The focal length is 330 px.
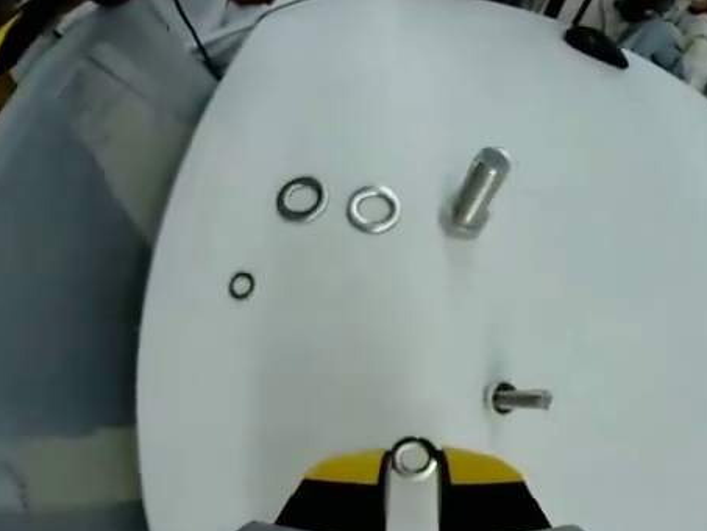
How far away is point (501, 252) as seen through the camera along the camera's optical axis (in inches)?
7.94

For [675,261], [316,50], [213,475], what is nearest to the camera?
[213,475]

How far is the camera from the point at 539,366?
0.568ft

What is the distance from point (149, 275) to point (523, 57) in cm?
42.6

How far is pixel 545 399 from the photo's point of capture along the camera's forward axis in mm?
113

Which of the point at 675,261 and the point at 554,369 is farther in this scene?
the point at 675,261

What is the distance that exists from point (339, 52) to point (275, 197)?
18.7cm

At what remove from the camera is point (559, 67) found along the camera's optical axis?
0.287 m

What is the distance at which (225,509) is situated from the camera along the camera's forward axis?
0.152 metres

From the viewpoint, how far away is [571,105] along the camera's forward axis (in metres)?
0.260

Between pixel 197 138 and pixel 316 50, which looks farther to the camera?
pixel 316 50

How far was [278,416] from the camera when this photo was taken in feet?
0.567

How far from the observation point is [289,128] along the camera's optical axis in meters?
0.250

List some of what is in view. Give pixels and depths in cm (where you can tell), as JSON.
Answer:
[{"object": "small washer", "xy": [411, 459]}, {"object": "small bolt", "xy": [517, 397], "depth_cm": 13.3}]

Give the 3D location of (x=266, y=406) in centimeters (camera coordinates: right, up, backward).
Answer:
(-5.3, -7.9, -17.5)

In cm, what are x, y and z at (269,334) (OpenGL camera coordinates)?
(-5.1, -4.0, -19.0)

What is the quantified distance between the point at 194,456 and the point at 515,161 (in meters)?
0.310

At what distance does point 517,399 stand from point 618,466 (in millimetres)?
126
